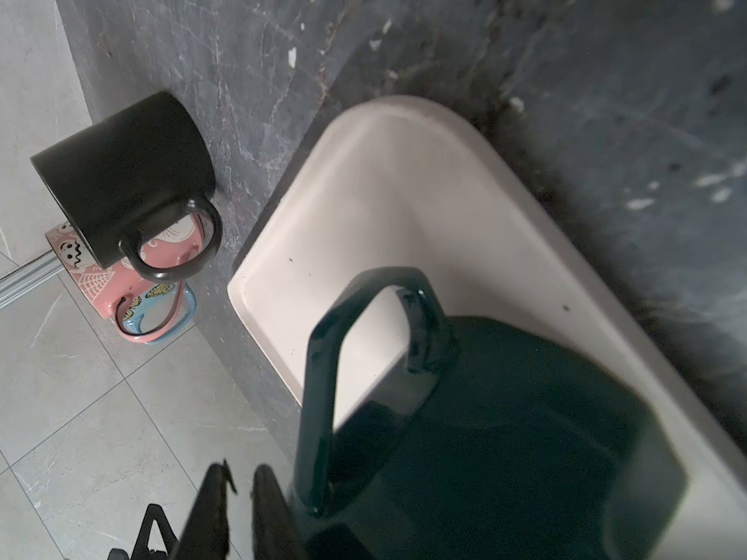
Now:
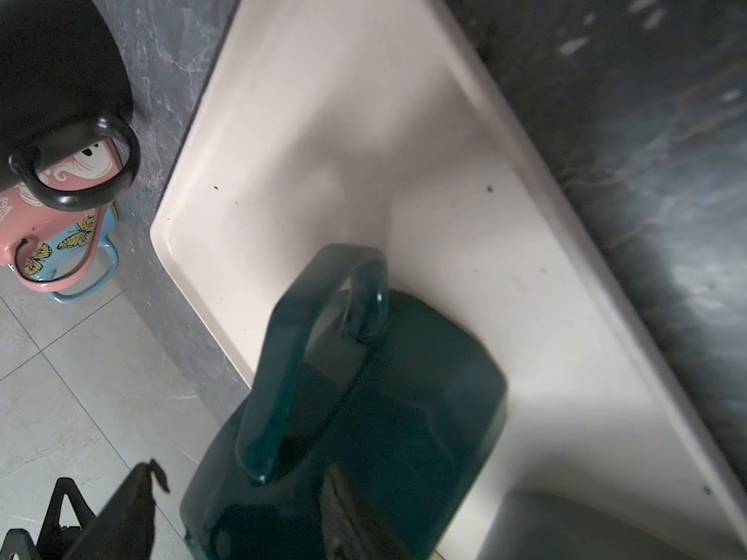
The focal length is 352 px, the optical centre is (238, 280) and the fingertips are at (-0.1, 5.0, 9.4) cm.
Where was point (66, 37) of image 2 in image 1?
[165, 140]
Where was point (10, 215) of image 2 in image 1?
[113, 279]
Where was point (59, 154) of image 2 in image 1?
[155, 231]
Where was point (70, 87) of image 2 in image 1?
[166, 178]
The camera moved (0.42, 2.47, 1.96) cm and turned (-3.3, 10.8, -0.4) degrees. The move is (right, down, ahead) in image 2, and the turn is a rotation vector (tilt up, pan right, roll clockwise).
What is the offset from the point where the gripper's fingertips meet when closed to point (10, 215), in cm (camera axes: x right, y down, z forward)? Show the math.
In image 1: (113, 279)
Lens distortion: small, but non-square pixels can throw off triangulation
Estimated depth ≈ 25.0 cm
Right of the camera ≈ -16.2 cm
Down from the camera ≈ -4.3 cm
From the fingertips = (right, down, depth) − fingertips = (-16.2, -4.3, 25.0) − (-0.1, 5.0, 9.4) = (-16.1, -9.3, 15.6) cm
Between the fingers? no
